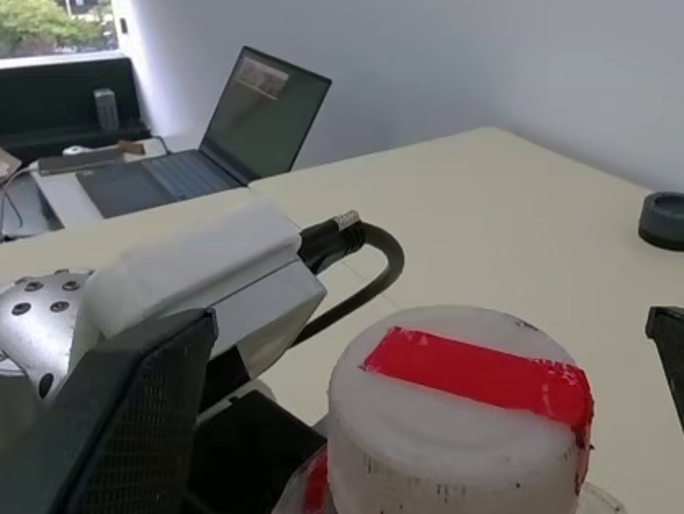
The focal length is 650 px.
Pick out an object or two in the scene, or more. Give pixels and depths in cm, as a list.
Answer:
- cap [459,441]: 7.7 cm

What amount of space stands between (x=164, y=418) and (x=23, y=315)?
147mm

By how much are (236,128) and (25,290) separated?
0.810 meters

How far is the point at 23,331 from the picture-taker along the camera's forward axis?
20.1cm

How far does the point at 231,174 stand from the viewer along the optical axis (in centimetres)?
97.7

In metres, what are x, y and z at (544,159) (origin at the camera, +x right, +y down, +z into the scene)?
(0.251, -0.120, 0.791)

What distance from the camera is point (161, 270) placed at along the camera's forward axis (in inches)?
4.70

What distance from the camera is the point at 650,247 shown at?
59.3 centimetres

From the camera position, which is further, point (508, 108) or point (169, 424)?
point (508, 108)

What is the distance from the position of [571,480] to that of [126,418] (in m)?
0.056

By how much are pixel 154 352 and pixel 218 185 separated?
0.897 metres

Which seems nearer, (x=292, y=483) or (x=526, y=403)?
(x=526, y=403)

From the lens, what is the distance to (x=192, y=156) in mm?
1027

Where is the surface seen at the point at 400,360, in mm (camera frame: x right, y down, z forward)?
(8, 14, 88)

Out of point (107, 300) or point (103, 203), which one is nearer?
point (107, 300)

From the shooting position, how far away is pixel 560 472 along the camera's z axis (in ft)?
0.259

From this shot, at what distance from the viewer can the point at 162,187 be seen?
95.2 cm

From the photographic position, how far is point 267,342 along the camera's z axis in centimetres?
13.9
